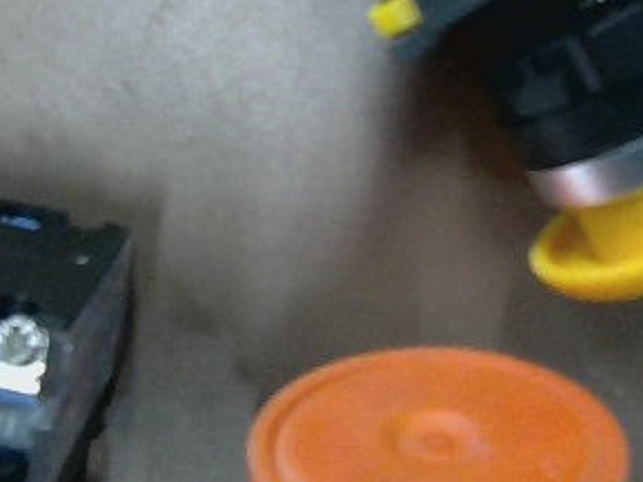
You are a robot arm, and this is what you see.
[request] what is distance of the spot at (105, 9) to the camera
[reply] 13.9 cm.
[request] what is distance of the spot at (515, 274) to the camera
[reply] 15.1 cm.
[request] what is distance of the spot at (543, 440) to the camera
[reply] 12.8 cm.
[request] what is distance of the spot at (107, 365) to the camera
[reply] 15.3 cm.
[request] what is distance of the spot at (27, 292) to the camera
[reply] 12.6 cm.
